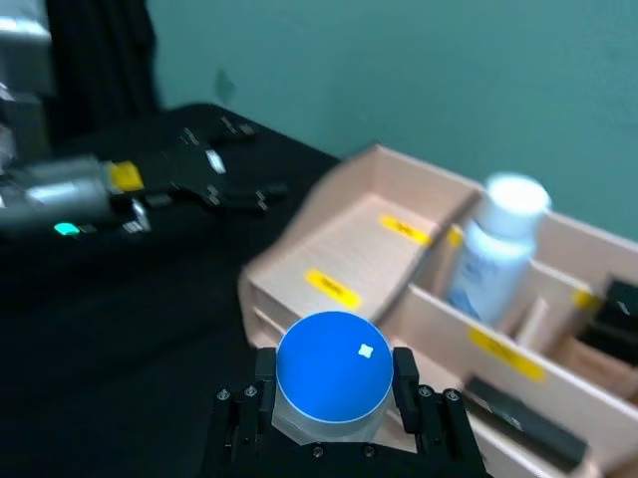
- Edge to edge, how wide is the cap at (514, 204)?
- Roughly 3.2 cm.
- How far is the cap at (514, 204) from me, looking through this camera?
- Roughly 22.1 cm.
